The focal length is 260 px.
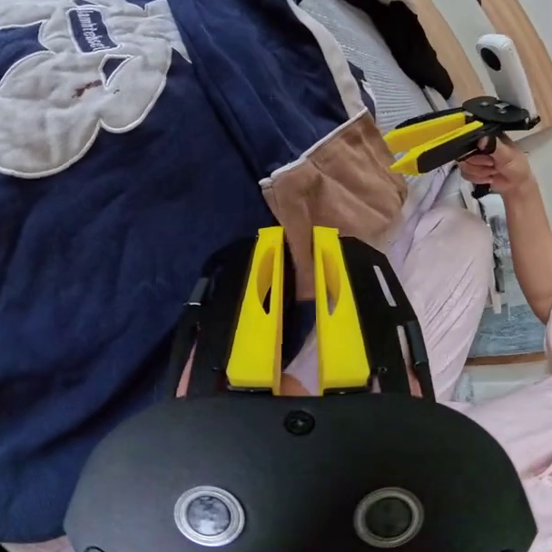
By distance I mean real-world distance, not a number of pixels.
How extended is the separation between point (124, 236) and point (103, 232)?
1.1 centimetres

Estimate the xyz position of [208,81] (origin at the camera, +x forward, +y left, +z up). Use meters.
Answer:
(0.130, 0.048, 0.121)

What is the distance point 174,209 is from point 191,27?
0.136 m

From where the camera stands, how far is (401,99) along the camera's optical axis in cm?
40.7

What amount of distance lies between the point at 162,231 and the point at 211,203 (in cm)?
3.2

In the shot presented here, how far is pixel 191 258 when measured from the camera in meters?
0.133

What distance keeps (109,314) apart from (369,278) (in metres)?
0.115

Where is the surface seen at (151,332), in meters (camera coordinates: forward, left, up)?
(0.119, 0.061, -0.029)

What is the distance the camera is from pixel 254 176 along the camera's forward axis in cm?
15.6

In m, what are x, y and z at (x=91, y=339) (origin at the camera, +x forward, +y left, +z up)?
(0.102, 0.085, -0.033)

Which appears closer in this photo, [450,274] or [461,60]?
[450,274]

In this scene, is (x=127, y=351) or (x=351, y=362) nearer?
(x=351, y=362)

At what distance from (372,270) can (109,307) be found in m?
0.118

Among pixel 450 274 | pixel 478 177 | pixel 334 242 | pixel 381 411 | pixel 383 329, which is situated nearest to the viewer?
pixel 381 411

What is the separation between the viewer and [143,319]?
0.385 ft

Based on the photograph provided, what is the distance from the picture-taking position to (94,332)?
10.3 cm

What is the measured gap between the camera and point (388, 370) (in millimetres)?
66

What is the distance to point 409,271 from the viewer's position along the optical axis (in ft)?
1.142

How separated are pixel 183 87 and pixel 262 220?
0.099 m

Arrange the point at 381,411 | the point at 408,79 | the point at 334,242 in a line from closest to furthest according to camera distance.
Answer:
the point at 381,411 → the point at 334,242 → the point at 408,79

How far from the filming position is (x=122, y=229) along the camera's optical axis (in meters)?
0.113

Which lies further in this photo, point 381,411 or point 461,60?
point 461,60

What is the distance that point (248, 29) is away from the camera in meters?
0.143
